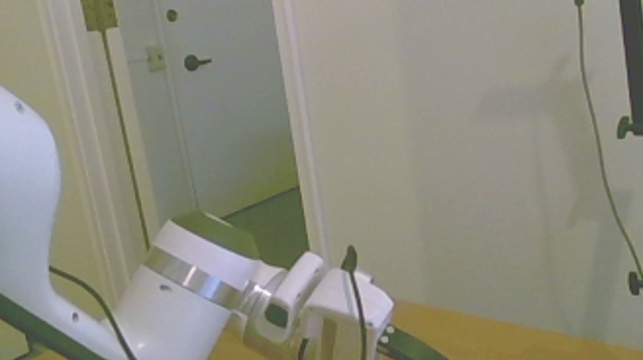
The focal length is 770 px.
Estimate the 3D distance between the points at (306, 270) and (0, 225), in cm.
27.8
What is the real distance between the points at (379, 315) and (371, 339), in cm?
2.9
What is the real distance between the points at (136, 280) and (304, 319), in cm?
15.6
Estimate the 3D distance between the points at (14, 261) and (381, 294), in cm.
30.5
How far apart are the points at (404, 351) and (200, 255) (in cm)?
20.2
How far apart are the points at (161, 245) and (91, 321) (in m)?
0.095
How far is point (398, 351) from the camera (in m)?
0.697
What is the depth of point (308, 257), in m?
0.729
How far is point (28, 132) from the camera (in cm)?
53.3
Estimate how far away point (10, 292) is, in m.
0.562
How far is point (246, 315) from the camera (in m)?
0.747
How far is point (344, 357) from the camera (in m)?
0.737
